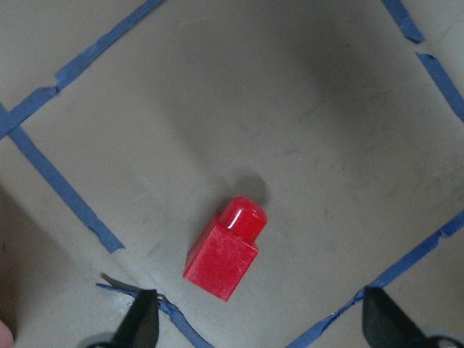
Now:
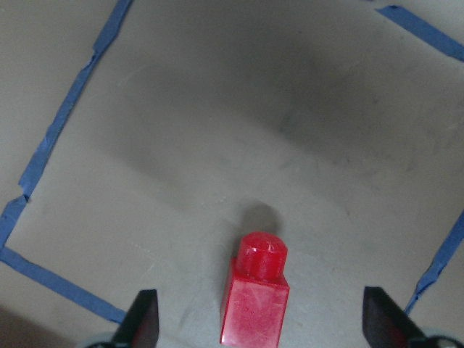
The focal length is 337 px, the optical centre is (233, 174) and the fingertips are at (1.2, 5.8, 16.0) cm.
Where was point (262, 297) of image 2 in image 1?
[233, 251]
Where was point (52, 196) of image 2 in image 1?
[80, 98]
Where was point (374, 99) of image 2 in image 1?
[384, 126]
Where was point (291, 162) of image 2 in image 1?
[296, 150]
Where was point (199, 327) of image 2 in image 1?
[165, 262]
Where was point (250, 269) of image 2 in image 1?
[232, 224]
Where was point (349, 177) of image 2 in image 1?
[338, 182]
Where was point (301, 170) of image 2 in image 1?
[302, 161]
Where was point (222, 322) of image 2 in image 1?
[191, 260]
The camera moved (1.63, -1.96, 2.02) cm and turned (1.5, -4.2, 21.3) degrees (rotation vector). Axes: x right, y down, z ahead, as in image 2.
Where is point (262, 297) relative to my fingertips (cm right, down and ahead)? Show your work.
Match in image 1: (233, 251)
Lens distortion: small
Without the rotation = (233, 251) rotated by (-1.5, 4.2, -21.3) degrees = (287, 251)
Shift in y = 251 - 297 = -46 px
Pixels from centre = 251 - 174 = 77 px
Depth = (focal length × move down - pixels from centre × move ahead) / shift = (337 × (-1.96) - 77 × 2.02) / (-46) = (-660.52 - 155.54) / (-46) = -816.06 / (-46) = 17.7 cm
Right of the camera = (x - centre x) × depth / focal length = (262 - 233) × 17.7 / 337 = 1.5 cm
Down from the camera = (y - centre y) × depth / focal length = (297 - 174) × 17.7 / 337 = 6.5 cm
Offset = (right, down, depth) - fingertips = (1.5, 6.5, 17.7) - (1.2, 5.8, 16.0) = (0.3, 0.7, 1.7) cm
If I closed now, would that point be between the fingertips? no
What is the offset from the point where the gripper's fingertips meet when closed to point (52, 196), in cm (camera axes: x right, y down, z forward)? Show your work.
Match in image 1: (80, 98)
Lens distortion: small
Without the rotation = (80, 98) rotated by (-1.5, 4.2, -21.3) degrees = (94, 163)
Shift in x = 94 - 52 = 42 px
Pixels from centre = 94 - 233 = -139 px
Depth = (focal length × move right - pixels from centre × move ahead) / shift = (337 × 1.63 - (-139) × 2.02) / 42 = (549.31 - (-280.78)) / 42 = 830.09 / 42 = 19.8 cm
Right of the camera = (x - centre x) × depth / focal length = (52 - 233) × 19.8 / 337 = -10.6 cm
Down from the camera = (y - centre y) × depth / focal length = (196 - 174) × 19.8 / 337 = 1.3 cm
Offset = (right, down, depth) - fingertips = (-10.6, 1.3, 19.8) - (1.2, 5.8, 16.0) = (-11.8, -4.5, 3.8) cm
If I closed now, would that point be between the fingertips? no
